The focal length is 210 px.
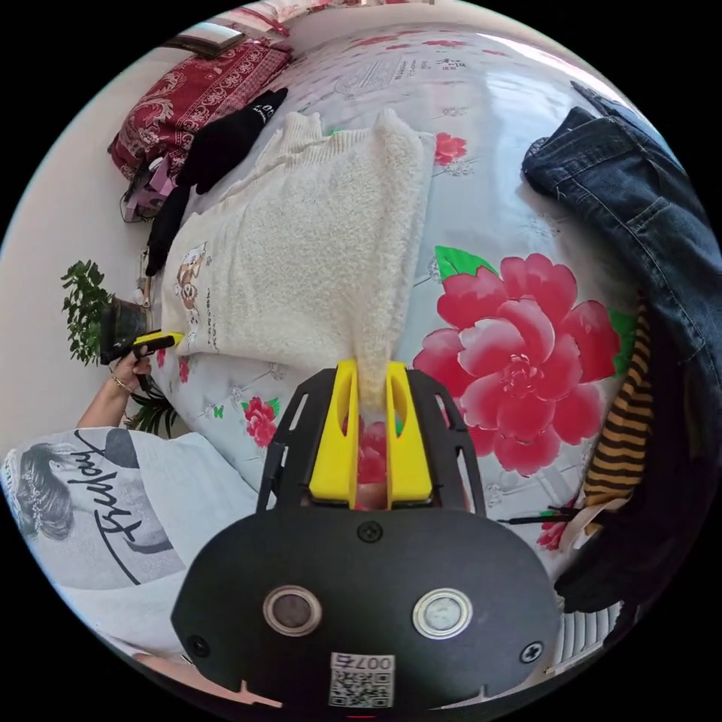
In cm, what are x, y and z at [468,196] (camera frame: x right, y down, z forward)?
(12.2, -19.6, 17.7)

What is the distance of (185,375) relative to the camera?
0.448 m

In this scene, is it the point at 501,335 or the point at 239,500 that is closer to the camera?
the point at 501,335

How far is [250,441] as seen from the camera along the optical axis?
343 millimetres

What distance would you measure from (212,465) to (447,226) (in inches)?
21.78

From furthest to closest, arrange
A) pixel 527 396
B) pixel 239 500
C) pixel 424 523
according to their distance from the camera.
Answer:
1. pixel 239 500
2. pixel 527 396
3. pixel 424 523

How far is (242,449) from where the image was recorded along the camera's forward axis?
35.5cm

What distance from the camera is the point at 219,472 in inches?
13.24

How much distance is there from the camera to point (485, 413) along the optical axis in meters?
0.186

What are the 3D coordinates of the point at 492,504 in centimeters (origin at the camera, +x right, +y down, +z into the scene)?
(14.4, 15.1, 18.1)

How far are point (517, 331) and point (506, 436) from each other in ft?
0.342

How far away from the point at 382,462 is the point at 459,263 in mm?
239

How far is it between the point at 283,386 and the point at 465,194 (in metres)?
0.350

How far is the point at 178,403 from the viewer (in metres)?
0.486

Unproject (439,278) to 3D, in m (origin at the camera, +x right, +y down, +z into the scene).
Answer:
(0.080, -0.093, 0.200)

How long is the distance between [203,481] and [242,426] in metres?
0.140

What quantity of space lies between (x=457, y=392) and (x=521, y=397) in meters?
0.066

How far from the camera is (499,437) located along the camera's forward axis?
0.593 feet

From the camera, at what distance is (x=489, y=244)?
0.175m

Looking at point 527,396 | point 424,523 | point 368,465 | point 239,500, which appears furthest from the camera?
point 239,500

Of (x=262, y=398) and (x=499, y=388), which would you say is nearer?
(x=499, y=388)

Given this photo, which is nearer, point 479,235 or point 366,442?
point 479,235

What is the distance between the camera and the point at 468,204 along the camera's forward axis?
0.586 feet
